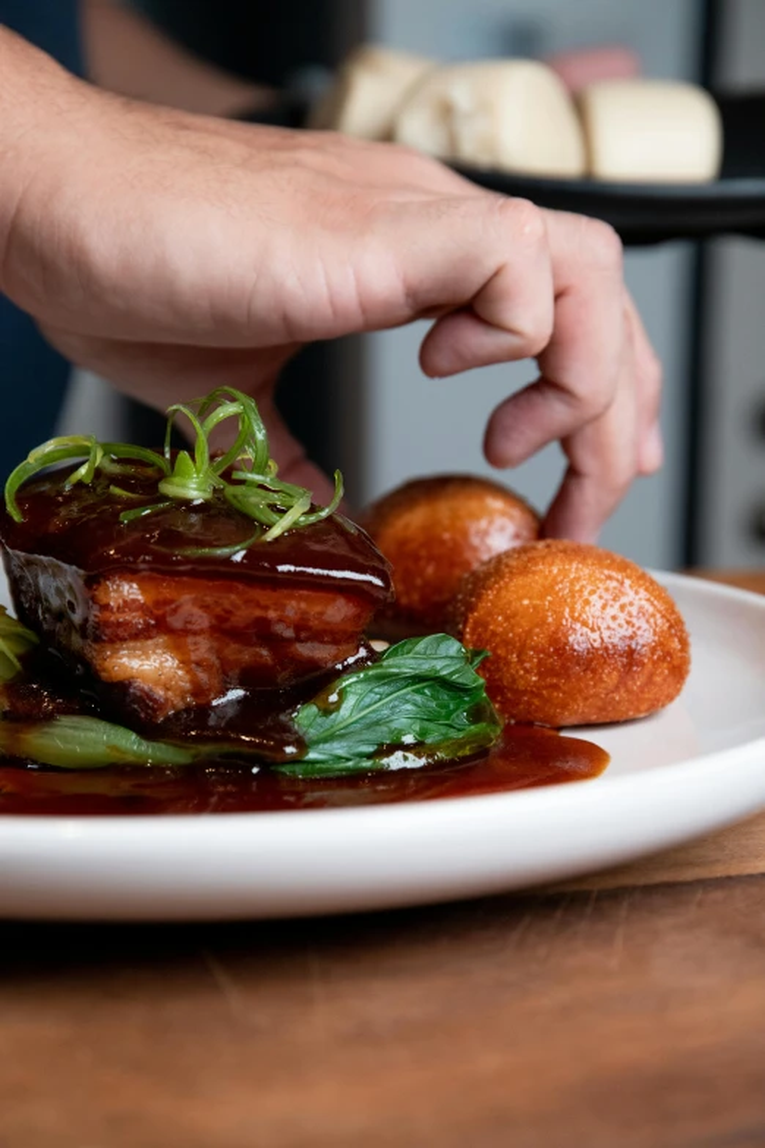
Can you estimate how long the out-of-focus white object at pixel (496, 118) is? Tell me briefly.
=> Around 2.8 inches, longest side.
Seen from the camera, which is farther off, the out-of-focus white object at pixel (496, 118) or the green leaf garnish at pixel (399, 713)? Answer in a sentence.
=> The farther one is the out-of-focus white object.
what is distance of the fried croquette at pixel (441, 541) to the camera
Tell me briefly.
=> About 22.2 inches from the camera.
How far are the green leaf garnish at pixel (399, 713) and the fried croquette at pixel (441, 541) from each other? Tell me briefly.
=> Around 4.8 inches.
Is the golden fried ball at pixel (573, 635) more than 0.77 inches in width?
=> Yes.
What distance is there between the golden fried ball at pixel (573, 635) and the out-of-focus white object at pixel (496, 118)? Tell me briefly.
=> Just about 13.5 inches.
